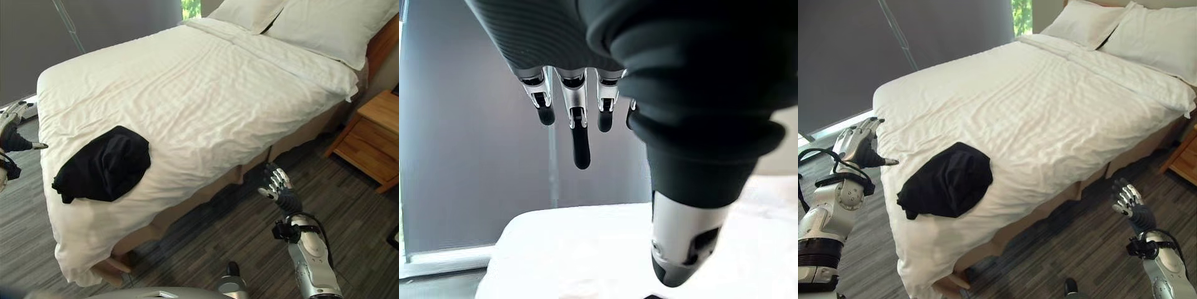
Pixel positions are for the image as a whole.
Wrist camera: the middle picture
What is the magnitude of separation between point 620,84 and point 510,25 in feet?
0.180

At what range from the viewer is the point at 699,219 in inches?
2.70

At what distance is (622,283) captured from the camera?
1.258 ft

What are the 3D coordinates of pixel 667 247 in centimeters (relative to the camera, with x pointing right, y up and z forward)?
(2.8, -3.6, 8.3)

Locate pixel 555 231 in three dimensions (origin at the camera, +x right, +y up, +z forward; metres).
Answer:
(-0.158, -0.236, 0.653)

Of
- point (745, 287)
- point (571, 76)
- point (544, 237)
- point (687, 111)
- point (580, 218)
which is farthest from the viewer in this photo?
point (580, 218)

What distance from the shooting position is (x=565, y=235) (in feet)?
2.026

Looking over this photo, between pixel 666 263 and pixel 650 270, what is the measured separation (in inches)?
15.66

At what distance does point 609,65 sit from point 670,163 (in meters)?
0.065

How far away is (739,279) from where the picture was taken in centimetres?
40.4

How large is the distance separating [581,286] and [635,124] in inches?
15.56

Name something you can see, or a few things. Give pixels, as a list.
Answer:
- white sheet (574, 250)

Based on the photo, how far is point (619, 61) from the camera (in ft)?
0.248

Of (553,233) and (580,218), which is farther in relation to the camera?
(580,218)

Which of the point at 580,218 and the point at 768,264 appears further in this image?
the point at 580,218

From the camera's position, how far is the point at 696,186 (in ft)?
0.204

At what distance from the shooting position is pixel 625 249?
531 millimetres

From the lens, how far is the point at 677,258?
8.5 cm
